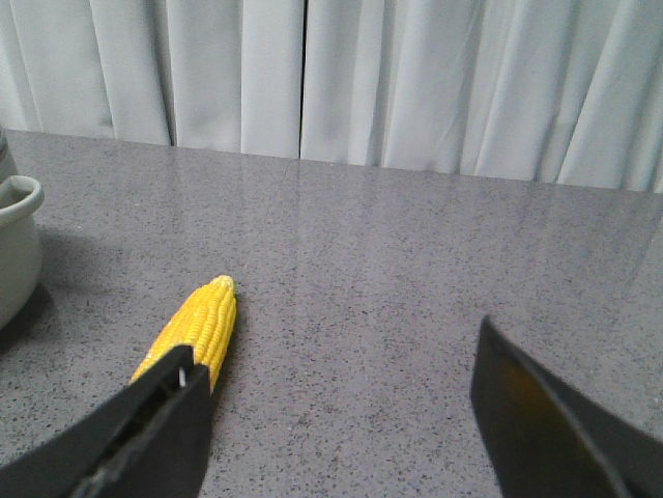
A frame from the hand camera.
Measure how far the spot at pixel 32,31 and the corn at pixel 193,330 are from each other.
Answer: approx 59.9 centimeters
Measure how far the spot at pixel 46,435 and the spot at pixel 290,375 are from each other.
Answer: approx 16.8 centimeters
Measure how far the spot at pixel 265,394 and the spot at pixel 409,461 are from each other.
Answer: approx 11.2 centimeters
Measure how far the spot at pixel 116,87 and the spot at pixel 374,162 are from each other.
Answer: approx 39.9 centimeters
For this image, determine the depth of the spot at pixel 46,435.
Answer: I'd say 33.5 centimeters.
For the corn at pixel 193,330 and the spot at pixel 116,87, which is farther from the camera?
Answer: Farther: the spot at pixel 116,87
